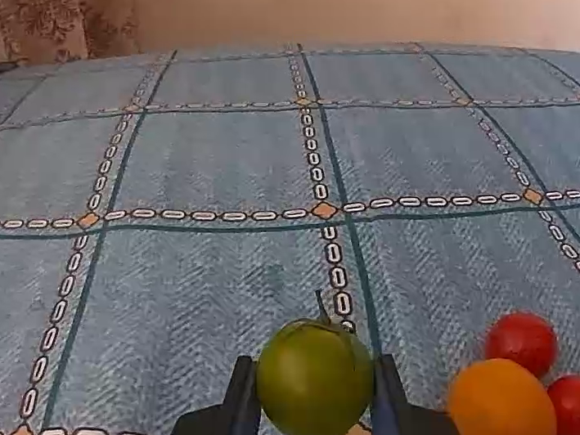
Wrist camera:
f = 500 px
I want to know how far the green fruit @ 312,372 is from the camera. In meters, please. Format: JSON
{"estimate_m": 0.107}

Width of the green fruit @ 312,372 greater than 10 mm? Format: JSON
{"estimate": true}

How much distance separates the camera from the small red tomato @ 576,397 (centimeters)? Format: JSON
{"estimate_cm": 15.5}

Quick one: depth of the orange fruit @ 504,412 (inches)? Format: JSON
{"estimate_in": 5.8}

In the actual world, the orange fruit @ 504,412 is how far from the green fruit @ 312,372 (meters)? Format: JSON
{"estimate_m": 0.078}

